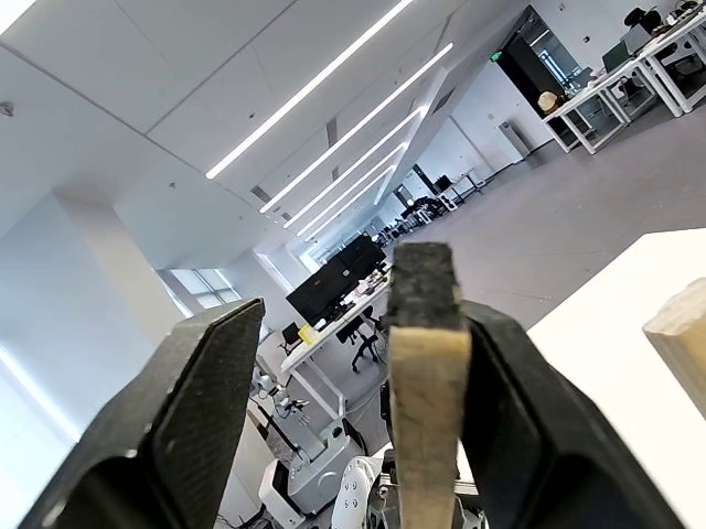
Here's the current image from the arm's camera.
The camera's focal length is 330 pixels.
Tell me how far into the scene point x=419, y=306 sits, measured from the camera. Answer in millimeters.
Looks like 69 millimeters.
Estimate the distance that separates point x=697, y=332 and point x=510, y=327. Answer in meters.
Close to 0.109 meters.
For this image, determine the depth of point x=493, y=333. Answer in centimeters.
Roughly 6.8 centimeters from the viewpoint.
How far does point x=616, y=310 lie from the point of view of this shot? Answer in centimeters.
It's 53.2 centimeters away.
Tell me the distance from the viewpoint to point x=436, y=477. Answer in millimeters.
I'd estimate 79 millimeters.
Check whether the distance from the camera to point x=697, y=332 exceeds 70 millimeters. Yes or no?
yes
